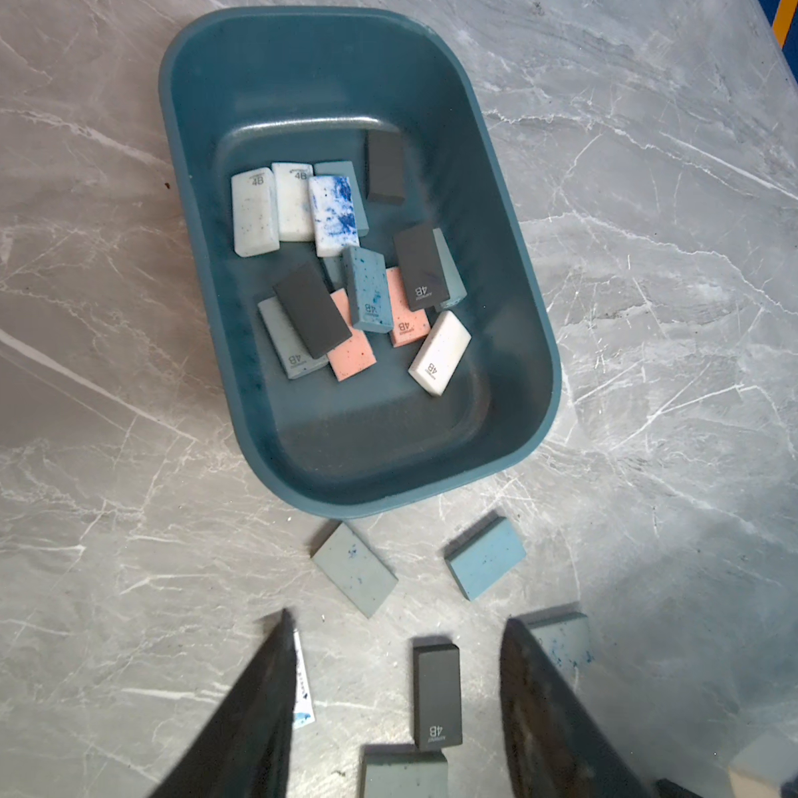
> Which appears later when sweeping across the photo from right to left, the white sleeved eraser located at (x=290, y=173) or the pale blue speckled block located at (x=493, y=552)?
the white sleeved eraser
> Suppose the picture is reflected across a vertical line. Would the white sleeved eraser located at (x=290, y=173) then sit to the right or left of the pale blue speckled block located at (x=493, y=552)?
right
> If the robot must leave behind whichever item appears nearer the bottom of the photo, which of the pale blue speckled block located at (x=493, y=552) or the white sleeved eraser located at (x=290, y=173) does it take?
the white sleeved eraser
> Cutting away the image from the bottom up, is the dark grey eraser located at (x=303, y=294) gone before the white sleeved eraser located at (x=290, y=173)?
yes
